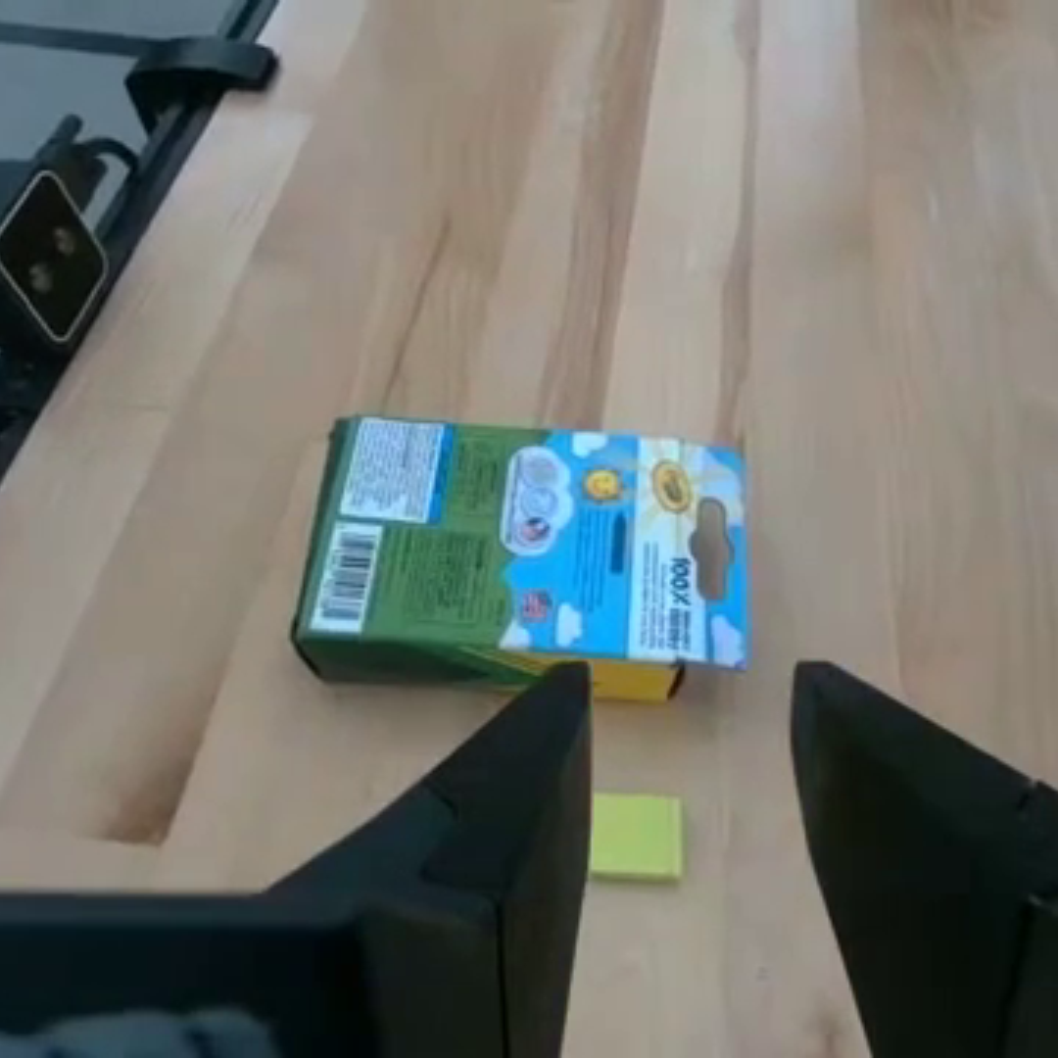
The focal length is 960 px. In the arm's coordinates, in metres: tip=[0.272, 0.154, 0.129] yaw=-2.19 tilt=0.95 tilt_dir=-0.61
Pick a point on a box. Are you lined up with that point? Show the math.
Box: at (524, 548)
Spot straight below the gripper: (646, 944)
Gap right in the picture ≈ -0.032 m
Gap up in the picture ≈ 0.094 m
Picture right, in the arm's axes = (cos(yaw), sin(yaw)) = (cos(-2.19), sin(-2.19)) = (-0.580, -0.814)
Picture up, in the arm's axes = (-sin(yaw), cos(yaw)) = (0.814, -0.580)
Move = gap right × picture right + gap up × picture up = -0.032 × (-0.580, -0.814) + 0.094 × (0.814, -0.580) = (0.095, -0.028) m
Target = tip + move = (0.272, 0.154) + (0.095, -0.028) = (0.367, 0.126) m
Length of the move = √(0.095² + (-0.028)²) = 0.099 m
Lined up (within 0.02 m)? 0.099 ≥ 0.02, so no
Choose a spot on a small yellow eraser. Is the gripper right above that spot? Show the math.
Small yellow eraser: at (636, 853)
Spot straight below the gripper: (646, 944)
Gap right in the picture ≈ -0.002 m
Gap up in the picture ≈ 0.020 m
Picture right, in the arm's axes = (cos(yaw), sin(yaw)) = (cos(-2.19), sin(-2.19)) = (-0.580, -0.814)
Picture up, in the arm's axes = (-sin(yaw), cos(yaw)) = (0.814, -0.580)
Move = gap right × picture right + gap up × picture up = -0.002 × (-0.580, -0.814) + 0.020 × (0.814, -0.580) = (0.017, -0.010) m
Target = tip + move = (0.272, 0.154) + (0.017, -0.010) = (0.289, 0.144) m
Length of the move = √(0.017² + (-0.010)²) = 0.01972 m
Lined up (within 0.02 m)? 0.01972 < 0.02, so yes
